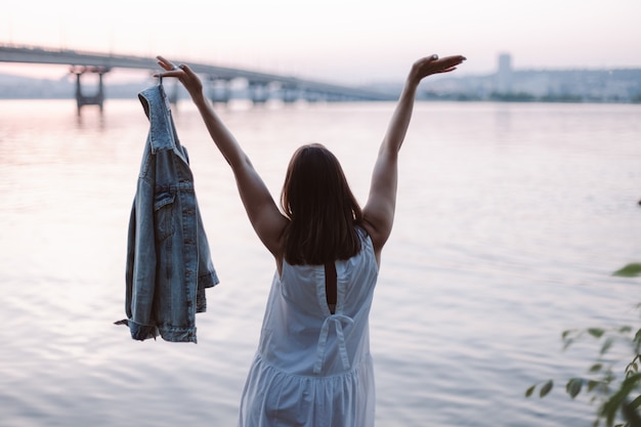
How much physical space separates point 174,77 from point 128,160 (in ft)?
77.7

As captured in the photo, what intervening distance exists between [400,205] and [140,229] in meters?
13.1

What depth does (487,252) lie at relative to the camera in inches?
446

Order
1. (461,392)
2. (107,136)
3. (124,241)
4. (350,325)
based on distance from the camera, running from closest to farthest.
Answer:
(350,325), (461,392), (124,241), (107,136)

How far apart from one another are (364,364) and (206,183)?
1647 cm

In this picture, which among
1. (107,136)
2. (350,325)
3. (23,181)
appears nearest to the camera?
(350,325)

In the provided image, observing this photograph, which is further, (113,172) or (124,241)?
(113,172)

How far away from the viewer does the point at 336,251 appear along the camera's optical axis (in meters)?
2.72

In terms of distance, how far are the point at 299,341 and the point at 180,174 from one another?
75cm

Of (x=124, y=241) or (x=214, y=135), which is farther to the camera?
(x=124, y=241)

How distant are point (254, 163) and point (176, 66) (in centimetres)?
2143

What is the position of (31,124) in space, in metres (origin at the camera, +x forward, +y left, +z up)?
(54.84, 17.72, 5.46)

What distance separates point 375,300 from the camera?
8.52 m

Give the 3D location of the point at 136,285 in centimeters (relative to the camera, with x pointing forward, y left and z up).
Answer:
(315, 65, -25)

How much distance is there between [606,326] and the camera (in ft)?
25.1

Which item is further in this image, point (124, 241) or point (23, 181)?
point (23, 181)

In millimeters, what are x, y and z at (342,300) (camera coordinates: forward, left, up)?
(2775, -68, -270)

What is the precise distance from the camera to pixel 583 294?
8898 millimetres

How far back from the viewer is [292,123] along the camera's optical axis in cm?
5888

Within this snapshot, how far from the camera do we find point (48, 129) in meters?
47.0

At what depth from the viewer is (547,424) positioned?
5516mm

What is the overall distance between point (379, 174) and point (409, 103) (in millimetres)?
348

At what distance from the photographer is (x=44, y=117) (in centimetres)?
7169
